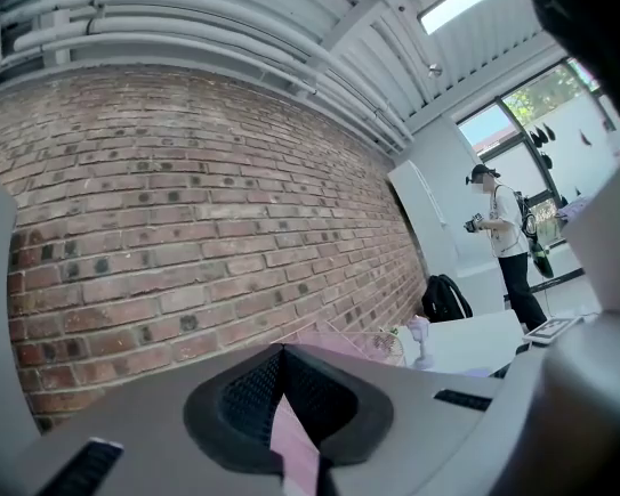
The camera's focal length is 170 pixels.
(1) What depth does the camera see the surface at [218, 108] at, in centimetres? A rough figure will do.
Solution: 62
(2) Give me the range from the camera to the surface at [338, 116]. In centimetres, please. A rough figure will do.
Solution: 150
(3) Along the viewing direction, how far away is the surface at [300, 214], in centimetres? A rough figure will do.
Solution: 69
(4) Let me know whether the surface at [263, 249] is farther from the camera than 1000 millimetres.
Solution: Nope
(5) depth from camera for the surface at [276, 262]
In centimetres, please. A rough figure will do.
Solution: 54
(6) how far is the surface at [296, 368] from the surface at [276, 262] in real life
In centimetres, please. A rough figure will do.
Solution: 47
